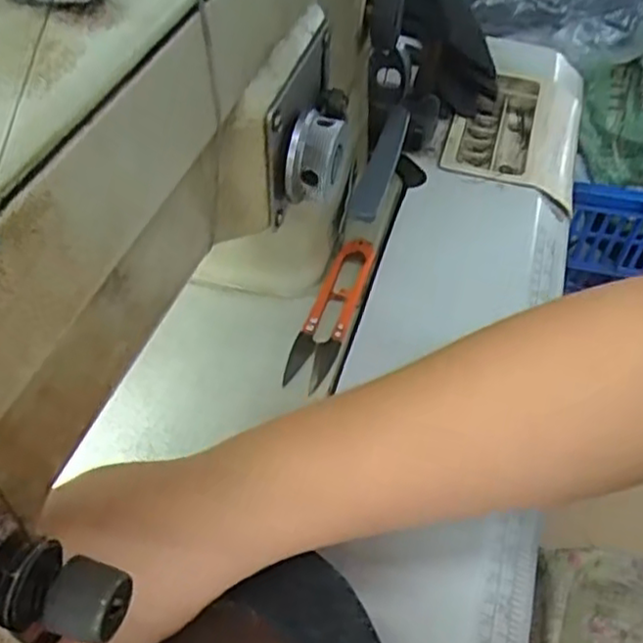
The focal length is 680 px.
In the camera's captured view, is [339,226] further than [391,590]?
Yes

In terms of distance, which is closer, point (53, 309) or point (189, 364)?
point (53, 309)

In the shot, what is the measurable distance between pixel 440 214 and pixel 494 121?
0.136 meters

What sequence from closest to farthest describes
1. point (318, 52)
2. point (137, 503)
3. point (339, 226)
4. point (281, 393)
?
1. point (137, 503)
2. point (318, 52)
3. point (281, 393)
4. point (339, 226)

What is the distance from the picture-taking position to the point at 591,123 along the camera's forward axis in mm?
740

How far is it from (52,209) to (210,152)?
0.330 ft

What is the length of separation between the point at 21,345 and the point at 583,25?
669 millimetres

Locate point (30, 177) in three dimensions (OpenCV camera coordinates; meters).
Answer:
(-0.064, -0.032, 0.149)

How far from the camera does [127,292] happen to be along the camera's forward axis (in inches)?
8.63

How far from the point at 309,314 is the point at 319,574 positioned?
0.177 meters

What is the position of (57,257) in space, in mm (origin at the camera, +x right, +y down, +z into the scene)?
(-63, -15, 162)

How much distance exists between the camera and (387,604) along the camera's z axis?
30.3 cm

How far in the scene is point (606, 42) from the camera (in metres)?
0.654

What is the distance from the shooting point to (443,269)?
0.457m

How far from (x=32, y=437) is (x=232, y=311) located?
0.225m

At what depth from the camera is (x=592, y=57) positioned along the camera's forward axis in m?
0.672

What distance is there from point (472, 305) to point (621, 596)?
221 millimetres

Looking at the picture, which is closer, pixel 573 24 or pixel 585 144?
pixel 573 24

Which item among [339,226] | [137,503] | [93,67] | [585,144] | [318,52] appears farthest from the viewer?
[585,144]

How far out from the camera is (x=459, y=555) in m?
0.322

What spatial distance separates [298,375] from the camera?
1.244 ft

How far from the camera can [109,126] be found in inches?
6.69

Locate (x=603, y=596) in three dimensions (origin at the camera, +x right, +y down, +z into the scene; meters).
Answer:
(0.189, 0.184, 0.453)
